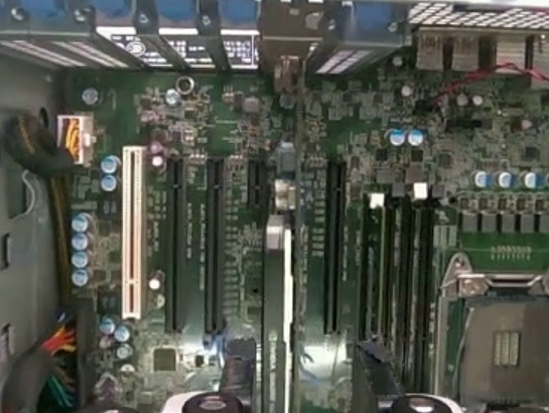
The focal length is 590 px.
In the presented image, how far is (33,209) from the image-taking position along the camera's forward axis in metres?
0.274

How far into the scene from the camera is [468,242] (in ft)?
1.026

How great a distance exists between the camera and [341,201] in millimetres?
301

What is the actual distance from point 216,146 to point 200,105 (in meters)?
0.022

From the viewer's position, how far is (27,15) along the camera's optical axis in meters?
0.187

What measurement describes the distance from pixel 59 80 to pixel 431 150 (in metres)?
0.194

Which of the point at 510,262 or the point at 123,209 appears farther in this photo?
the point at 510,262

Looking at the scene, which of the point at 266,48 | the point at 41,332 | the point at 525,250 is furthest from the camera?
the point at 525,250

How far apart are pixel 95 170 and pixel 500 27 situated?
0.208 meters

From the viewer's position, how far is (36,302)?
28.1 centimetres

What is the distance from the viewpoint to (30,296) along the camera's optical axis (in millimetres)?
275

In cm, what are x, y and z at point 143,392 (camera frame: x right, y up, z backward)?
(-6.9, -9.8, -31.6)

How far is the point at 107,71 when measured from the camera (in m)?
0.297

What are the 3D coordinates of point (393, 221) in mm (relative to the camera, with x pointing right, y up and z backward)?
(62, -8, -307)

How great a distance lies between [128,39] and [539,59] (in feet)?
0.622

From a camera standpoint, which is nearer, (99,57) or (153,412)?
(99,57)

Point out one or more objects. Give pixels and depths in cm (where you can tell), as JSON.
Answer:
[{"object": "gpu", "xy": [275, 323]}, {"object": "square silver CPU socket", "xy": [509, 340], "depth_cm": 31.9}]

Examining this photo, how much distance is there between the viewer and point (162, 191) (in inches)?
11.93
